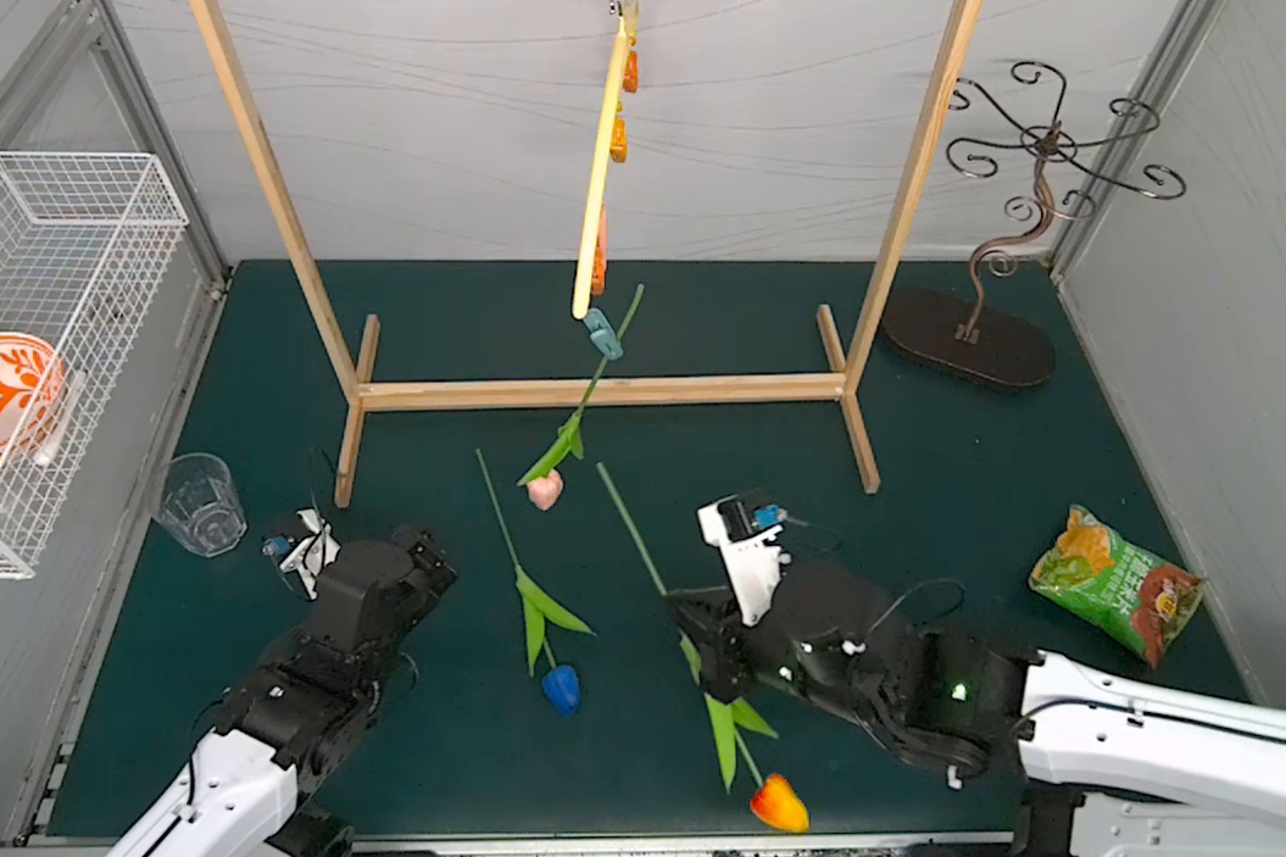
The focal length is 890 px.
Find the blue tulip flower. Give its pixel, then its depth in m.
(564, 688), 0.839 m
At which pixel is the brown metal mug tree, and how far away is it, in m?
(928, 328), 1.145 m
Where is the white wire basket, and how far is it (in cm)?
(37, 274), 78.9 cm
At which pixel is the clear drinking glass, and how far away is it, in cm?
(201, 507), 98.8 cm
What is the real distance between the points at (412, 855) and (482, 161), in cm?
76.5
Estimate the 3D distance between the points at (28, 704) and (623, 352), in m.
0.677
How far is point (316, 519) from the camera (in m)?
0.768
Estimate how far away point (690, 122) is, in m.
1.134
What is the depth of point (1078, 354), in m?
1.154
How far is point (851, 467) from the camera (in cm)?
104.5
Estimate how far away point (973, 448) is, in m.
1.058
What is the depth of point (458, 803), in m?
0.803
